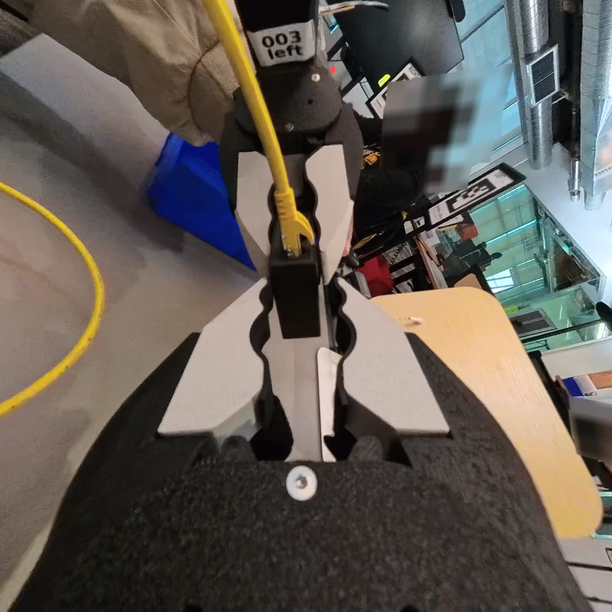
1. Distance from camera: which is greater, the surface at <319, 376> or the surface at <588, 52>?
the surface at <588, 52>
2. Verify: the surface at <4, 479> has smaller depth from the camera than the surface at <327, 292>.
yes
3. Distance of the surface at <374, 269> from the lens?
2627 millimeters
